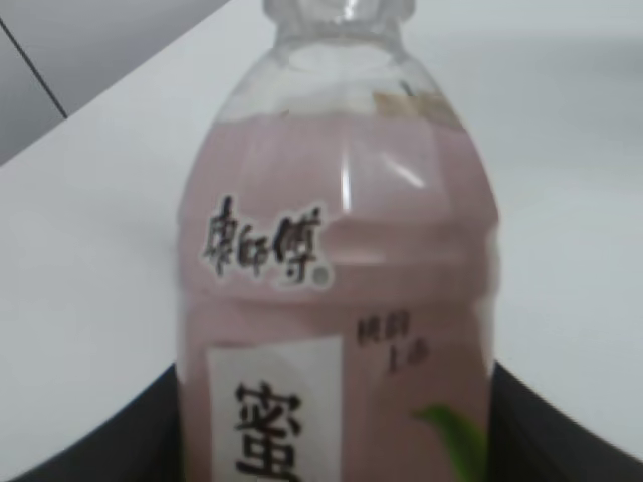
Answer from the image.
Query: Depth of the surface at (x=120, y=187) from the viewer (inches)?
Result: 14.3 inches
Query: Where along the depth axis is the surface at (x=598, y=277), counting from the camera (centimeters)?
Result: 22.3 centimeters
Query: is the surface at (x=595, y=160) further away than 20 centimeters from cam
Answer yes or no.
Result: yes
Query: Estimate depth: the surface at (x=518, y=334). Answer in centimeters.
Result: 21.2 centimeters
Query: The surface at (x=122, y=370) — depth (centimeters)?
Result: 24.6 centimeters
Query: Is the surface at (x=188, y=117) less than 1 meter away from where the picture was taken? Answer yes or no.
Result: yes
